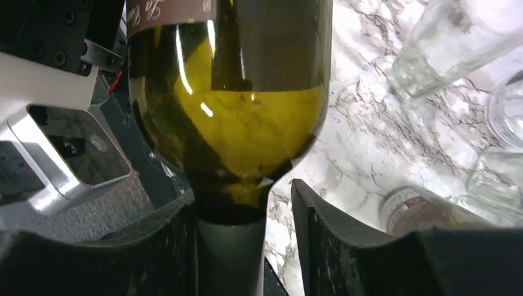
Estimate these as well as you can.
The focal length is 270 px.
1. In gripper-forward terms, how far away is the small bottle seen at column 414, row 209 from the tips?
2.7 cm
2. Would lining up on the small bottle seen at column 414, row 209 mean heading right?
Yes
